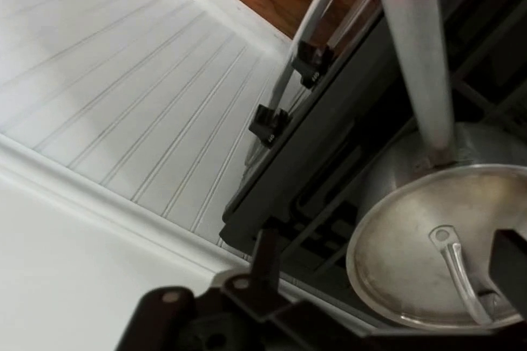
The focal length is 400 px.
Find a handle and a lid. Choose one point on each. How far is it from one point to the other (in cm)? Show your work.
Handle: pixel (478, 303), depth ≈ 26.9 cm
Lid: pixel (466, 201), depth ≈ 27.4 cm
Gap in the image plane ≈ 7.0 cm
Depth gap = 27.4 − 26.9 = 0.5 cm
Distance = √(gap in the image plane² + depth gap²) = √(7.0² + 0.5²) = 7.0 cm
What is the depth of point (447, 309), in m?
0.35
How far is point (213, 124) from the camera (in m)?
0.76
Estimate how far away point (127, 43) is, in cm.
76.7
